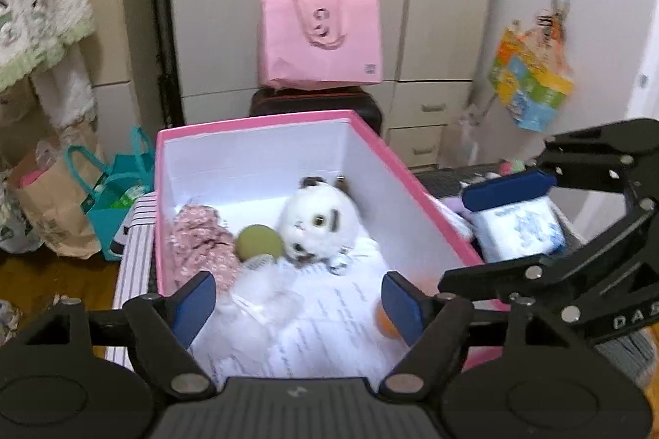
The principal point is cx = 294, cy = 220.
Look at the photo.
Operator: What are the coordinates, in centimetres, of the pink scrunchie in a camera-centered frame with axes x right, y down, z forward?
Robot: (-8.0, 4.5, 30.9)
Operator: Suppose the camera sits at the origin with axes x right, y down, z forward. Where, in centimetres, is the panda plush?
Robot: (2.2, 2.4, 32.4)
